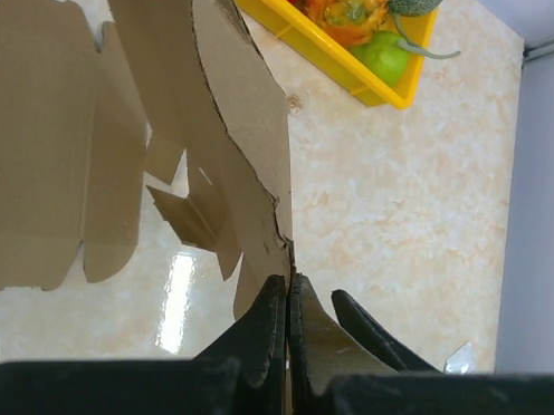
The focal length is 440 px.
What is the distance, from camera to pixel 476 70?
757 millimetres

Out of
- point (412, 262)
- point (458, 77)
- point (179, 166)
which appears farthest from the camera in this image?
point (458, 77)

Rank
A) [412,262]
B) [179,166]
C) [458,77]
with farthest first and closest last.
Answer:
[458,77], [412,262], [179,166]

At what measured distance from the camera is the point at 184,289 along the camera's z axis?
0.451 meters

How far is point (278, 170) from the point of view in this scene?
0.146m

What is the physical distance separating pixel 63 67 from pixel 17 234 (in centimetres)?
15.3

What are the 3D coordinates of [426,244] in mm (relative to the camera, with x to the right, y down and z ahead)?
(228, 58, 660)

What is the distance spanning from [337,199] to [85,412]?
1.795ft

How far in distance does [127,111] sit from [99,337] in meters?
0.217

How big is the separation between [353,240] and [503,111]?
44.2cm

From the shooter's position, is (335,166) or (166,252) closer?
(166,252)

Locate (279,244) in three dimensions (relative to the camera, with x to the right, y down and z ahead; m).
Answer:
(0.001, 0.013, 0.149)

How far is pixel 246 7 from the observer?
1.631ft

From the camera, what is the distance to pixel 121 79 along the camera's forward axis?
0.425m

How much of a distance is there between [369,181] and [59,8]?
15.95 inches

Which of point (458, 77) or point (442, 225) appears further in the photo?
point (458, 77)

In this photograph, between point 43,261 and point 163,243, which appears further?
point 163,243

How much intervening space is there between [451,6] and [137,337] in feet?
2.287

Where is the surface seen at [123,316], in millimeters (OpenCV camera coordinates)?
(-148, 105, 417)

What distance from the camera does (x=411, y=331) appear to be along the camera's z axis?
0.632 meters

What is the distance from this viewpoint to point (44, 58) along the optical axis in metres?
0.387

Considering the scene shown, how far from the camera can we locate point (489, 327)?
0.739m

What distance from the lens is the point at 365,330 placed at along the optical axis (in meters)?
0.224
